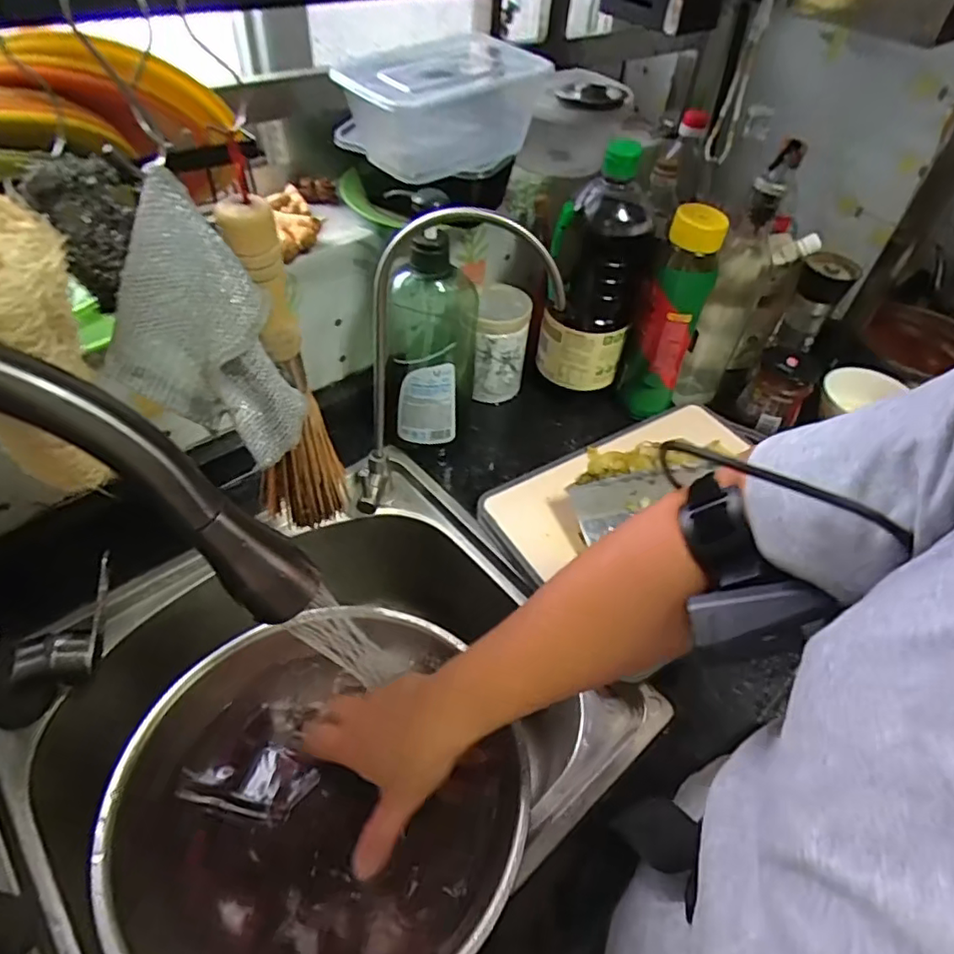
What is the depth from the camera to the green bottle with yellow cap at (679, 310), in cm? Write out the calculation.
Edge pixels: (710, 205), (633, 418)
Physical size across the view ≈ 25.6 cm
Size in pixels = √((710 - 633)² + (418 - 205)²) = 226 px
Focal length ≈ 600 px
Distance = focal length · physical size / size in pixels = 600 · 25.6 / 226 = 68.0 cm
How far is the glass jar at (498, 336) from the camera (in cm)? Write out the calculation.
Edge pixels: (508, 284), (493, 404)
Physical size across the view ≈ 15.0 cm
Size in pixels = √((508 - 493)² + (404 - 284)²) = 121 px
Distance = focal length · physical size / size in pixels = 600 · 15.0 / 121 = 74.4 cm
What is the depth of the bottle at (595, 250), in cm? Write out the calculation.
Edge pixels: (633, 140), (562, 388)
Physical size across the view ≈ 29.0 cm
Size in pixels = √((633 - 562)² + (388 - 140)²) = 258 px
Distance = focal length · physical size / size in pixels = 600 · 29.0 / 258 = 67.4 cm
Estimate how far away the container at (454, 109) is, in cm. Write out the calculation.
Edge pixels: (349, 111), (553, 70)
Physical size across the view ≈ 18.6 cm
Size in pixels = √((553 - 349)² + (111 - 70)²) = 208 px
Distance = focal length · physical size / size in pixels = 600 · 18.6 / 208 = 53.7 cm
